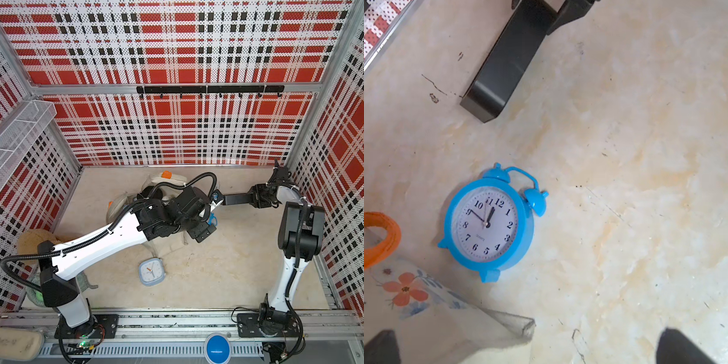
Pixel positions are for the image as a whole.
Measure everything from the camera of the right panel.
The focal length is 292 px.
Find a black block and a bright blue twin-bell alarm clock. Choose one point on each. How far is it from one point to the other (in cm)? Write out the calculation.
Black block: pixel (510, 55), depth: about 34.3 cm
Bright blue twin-bell alarm clock: pixel (489, 221), depth: about 35.8 cm
Offset across the image: about 18.6 cm
Depth offset = 35.8 - 34.3 = 1.5 cm
Distance = sqrt(offset across the image^2 + depth offset^2) = sqrt(18.6^2 + 1.5^2) = 18.7 cm
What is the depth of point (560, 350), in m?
0.33
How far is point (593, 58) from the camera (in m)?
0.41
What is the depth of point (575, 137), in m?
0.39
